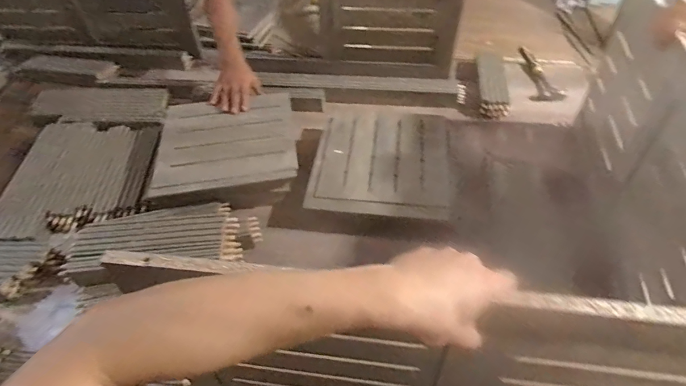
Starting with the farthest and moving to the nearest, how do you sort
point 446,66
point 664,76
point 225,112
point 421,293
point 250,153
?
point 446,66
point 225,112
point 250,153
point 664,76
point 421,293

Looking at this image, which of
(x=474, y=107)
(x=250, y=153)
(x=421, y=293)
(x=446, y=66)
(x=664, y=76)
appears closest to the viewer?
(x=421, y=293)

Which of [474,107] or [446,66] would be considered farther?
[446,66]

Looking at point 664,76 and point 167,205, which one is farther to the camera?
point 167,205

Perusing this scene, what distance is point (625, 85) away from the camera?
2.702 ft

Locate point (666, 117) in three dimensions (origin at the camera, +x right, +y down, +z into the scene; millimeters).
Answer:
(527, -123, 652)

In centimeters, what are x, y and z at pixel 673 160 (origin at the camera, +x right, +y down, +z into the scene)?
(53.4, -5.2, 64.7)

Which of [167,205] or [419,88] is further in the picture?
[419,88]

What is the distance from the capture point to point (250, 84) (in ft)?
3.636

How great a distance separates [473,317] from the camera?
33.5 cm

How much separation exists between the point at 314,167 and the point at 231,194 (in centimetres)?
20.3

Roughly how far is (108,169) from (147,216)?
0.213 metres

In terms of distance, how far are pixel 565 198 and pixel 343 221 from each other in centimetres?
50.0

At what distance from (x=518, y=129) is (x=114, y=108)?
125.1 centimetres

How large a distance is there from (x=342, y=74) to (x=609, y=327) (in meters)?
1.141

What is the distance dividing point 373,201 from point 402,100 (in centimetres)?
53.7

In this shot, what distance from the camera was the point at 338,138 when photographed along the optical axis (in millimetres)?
1027

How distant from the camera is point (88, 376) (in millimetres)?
261

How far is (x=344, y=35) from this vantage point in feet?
4.083

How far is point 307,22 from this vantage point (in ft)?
4.015

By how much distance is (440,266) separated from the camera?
339 millimetres

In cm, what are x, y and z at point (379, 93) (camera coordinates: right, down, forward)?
(12.0, -32.7, 131.3)

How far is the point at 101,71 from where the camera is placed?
1.164 meters
